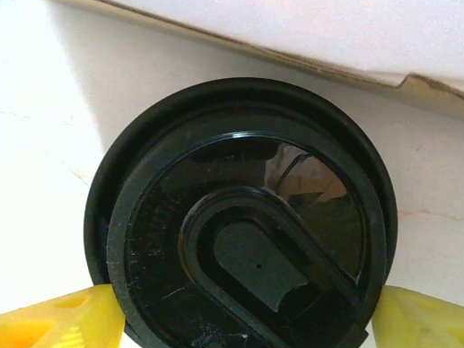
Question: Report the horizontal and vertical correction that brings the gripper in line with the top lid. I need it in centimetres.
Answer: Left 0.1 centimeters / up 1.9 centimeters.

